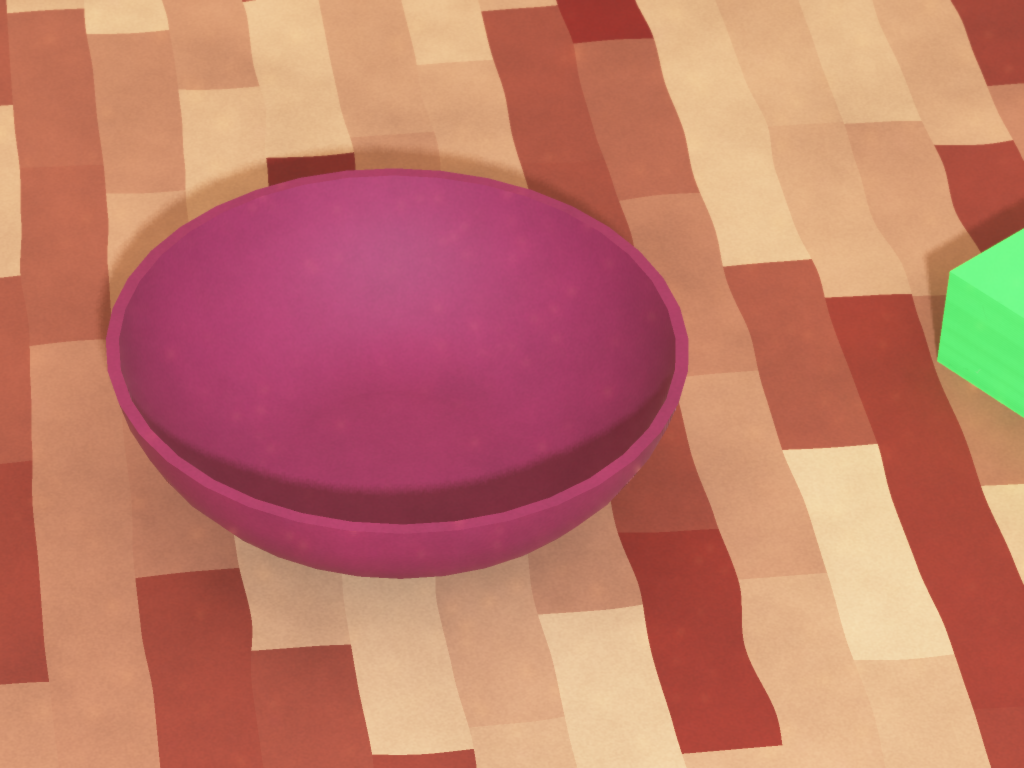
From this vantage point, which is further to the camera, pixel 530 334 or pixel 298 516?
pixel 530 334

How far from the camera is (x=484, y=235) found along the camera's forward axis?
0.849m

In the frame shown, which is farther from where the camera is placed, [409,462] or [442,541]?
[409,462]

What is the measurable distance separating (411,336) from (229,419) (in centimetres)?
5.4

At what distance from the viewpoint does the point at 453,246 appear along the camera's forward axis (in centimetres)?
85.2

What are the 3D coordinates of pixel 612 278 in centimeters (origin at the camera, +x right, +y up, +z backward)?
(2.4, 2.5, -83.1)

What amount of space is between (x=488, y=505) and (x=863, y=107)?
0.201 m

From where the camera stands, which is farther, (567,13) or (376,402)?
(567,13)

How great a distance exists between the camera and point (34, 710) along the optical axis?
29.88 inches

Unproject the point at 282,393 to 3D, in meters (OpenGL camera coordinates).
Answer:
(-0.056, -0.002, -0.838)

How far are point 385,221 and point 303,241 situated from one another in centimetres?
2.1

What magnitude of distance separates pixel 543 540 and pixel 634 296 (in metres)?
0.083

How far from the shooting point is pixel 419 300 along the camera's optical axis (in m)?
0.853

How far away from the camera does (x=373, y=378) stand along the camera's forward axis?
33.25 inches

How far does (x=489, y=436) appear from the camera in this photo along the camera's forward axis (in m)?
0.829

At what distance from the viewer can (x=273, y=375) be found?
2.753 ft

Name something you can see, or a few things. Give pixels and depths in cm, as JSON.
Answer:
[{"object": "bowl", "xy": [397, 368], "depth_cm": 84.8}]

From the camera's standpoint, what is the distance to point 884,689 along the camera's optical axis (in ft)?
2.535
